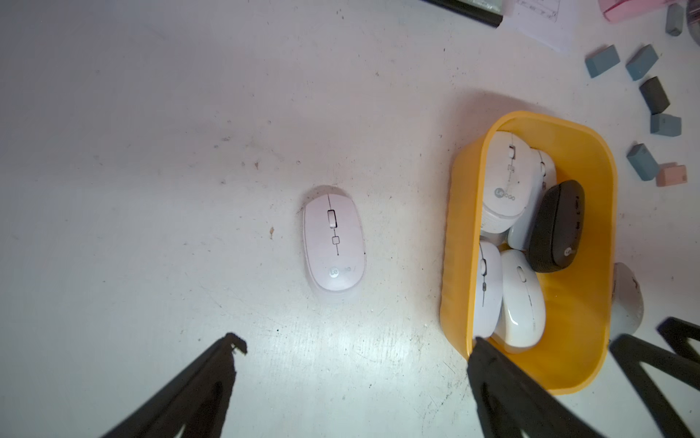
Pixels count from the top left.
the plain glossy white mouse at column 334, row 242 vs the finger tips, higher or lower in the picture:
higher
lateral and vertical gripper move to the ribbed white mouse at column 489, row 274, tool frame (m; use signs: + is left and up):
[-0.145, -0.077]
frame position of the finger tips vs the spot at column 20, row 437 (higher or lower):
higher
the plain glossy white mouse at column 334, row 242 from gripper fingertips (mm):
134
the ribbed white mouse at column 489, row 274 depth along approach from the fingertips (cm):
13.8
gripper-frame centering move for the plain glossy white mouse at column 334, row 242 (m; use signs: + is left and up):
[0.015, -0.034]
